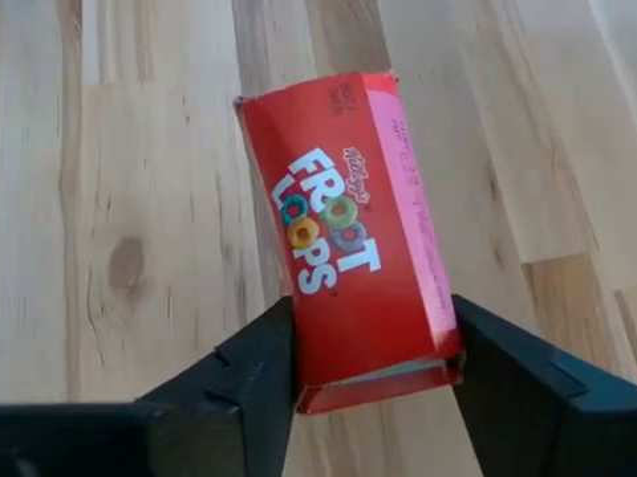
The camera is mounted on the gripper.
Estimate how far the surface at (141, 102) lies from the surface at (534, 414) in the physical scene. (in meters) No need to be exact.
The distance is about 0.25 m.
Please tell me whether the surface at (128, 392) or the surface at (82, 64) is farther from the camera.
The surface at (82, 64), by depth.
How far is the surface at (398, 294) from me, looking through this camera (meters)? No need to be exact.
I'd say 0.08 m.
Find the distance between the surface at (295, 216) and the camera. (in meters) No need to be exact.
It's about 0.09 m away.
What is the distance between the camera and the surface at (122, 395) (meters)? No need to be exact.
Maybe 0.20 m.
